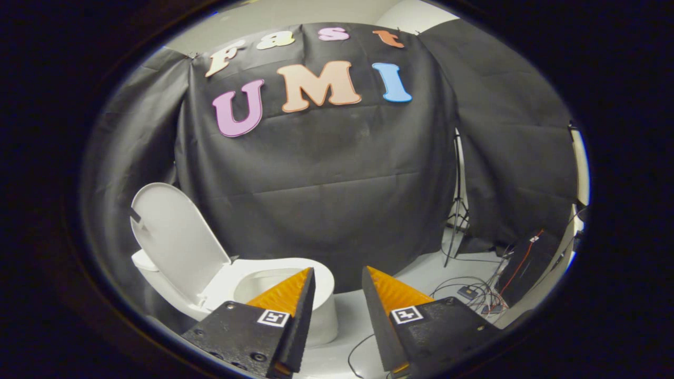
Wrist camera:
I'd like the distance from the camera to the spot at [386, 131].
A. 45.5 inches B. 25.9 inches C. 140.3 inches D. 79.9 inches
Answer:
B
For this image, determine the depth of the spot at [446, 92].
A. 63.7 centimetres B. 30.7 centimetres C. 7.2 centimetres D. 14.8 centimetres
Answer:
A
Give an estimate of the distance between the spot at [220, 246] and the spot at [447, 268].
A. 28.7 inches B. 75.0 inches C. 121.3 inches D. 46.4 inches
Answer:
D
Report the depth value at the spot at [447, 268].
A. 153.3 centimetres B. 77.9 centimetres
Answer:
B
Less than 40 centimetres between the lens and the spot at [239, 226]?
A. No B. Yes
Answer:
A
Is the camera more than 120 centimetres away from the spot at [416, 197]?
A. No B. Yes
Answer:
A
